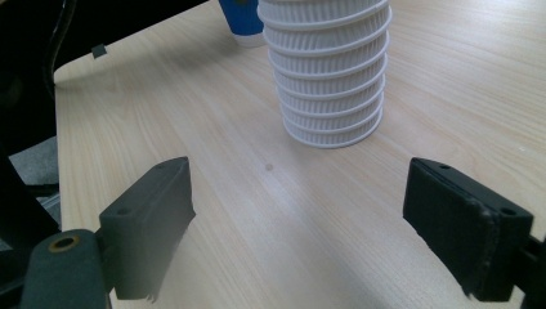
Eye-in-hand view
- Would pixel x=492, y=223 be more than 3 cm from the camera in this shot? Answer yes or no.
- Yes
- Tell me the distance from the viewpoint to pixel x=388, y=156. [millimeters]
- 190 mm
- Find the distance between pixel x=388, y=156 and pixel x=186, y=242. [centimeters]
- 14.5 cm
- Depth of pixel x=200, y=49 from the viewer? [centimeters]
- 36.8 cm
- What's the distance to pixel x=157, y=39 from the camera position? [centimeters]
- 42.3 cm
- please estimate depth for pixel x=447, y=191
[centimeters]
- 7.6 cm
